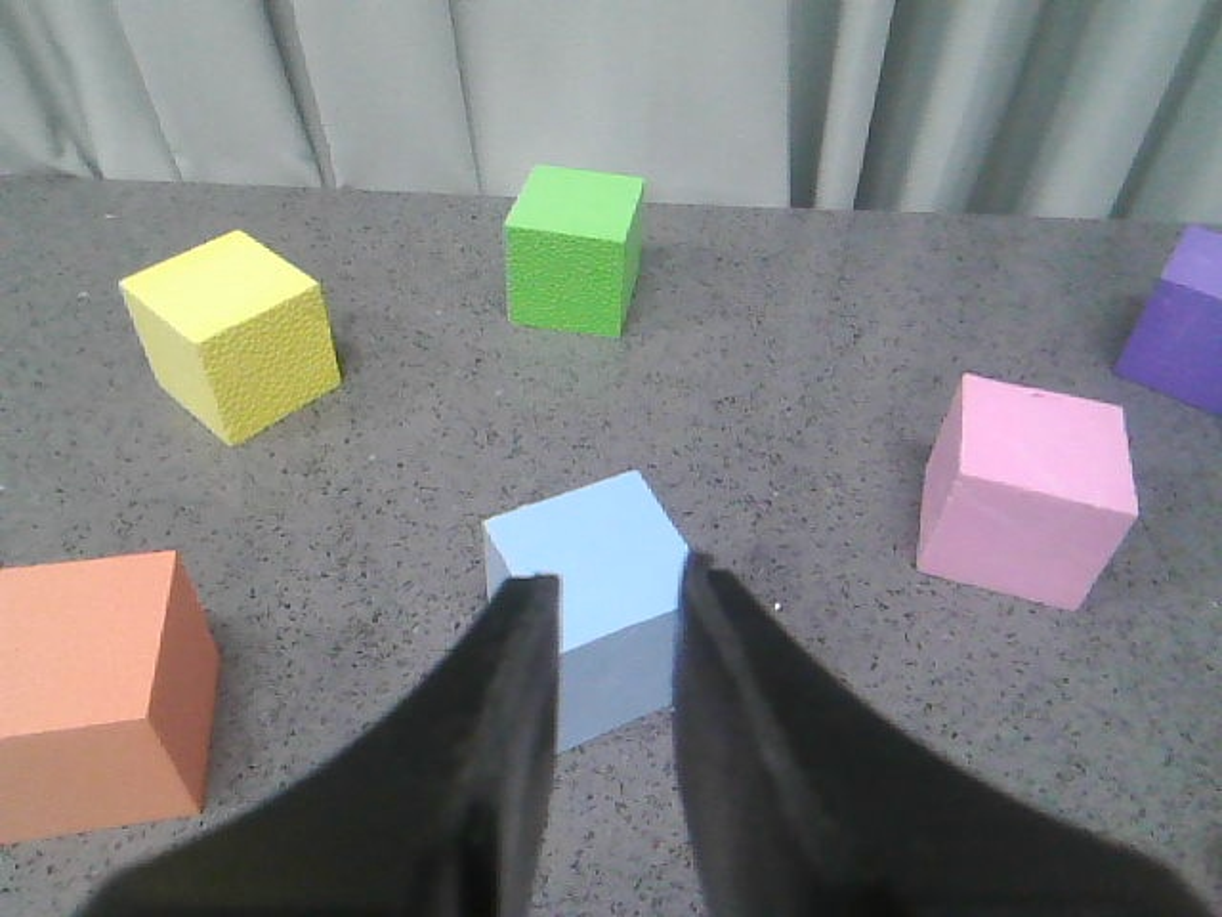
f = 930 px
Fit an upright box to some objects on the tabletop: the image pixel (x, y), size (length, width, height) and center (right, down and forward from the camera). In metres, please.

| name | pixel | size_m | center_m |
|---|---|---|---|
| pink cube | [1030, 493] | [0.065, 0.059, 0.060] | [0.162, 0.015, 0.381] |

